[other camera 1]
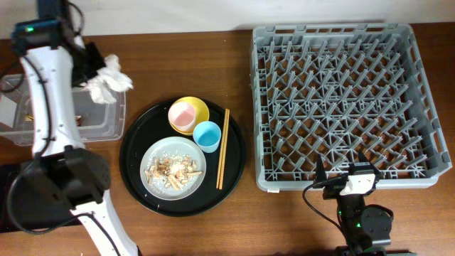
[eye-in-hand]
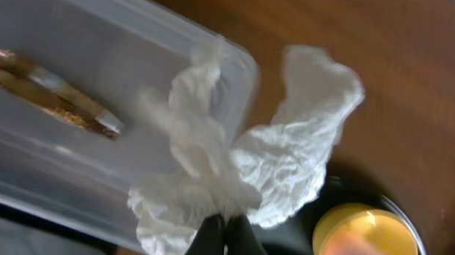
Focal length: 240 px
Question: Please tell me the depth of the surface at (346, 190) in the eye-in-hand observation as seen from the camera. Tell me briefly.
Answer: Looks like 313 mm.

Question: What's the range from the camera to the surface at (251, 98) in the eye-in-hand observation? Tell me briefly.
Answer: It's about 293 mm away.

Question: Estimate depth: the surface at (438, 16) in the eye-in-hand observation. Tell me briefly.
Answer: The depth is 291 mm.

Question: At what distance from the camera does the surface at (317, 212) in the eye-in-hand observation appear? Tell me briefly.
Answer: Roughly 313 mm from the viewpoint.

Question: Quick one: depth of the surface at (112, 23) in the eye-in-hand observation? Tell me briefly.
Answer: 266 mm.

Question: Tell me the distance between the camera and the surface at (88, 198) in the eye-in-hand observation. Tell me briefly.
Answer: Roughly 296 mm.

